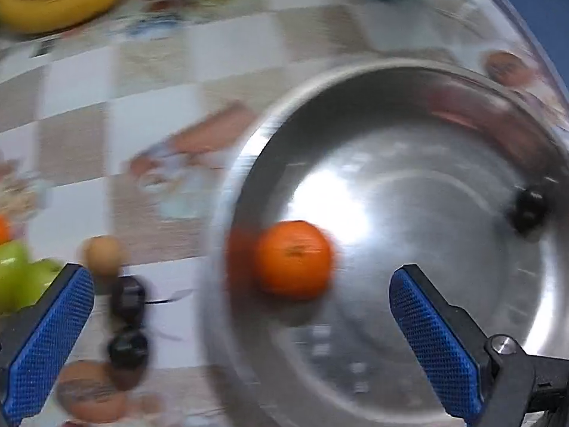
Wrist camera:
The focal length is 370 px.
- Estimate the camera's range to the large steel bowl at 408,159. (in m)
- around 0.210m
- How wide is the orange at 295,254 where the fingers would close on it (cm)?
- around 3.7cm
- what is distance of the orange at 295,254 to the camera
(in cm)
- around 16.3cm
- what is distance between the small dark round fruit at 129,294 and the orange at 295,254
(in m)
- around 0.088m
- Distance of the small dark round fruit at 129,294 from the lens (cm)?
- around 17.7cm
